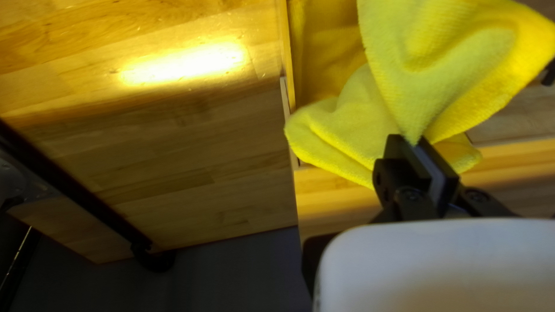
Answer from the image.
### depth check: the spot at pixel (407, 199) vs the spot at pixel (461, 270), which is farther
The spot at pixel (407, 199).

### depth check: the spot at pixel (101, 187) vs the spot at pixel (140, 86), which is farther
The spot at pixel (101, 187).

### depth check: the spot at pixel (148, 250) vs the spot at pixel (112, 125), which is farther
The spot at pixel (148, 250).

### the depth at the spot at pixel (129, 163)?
~19.4 inches.

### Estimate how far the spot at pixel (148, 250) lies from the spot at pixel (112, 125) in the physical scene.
~14.4 inches.

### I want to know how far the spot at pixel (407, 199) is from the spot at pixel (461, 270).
~1.7 inches.

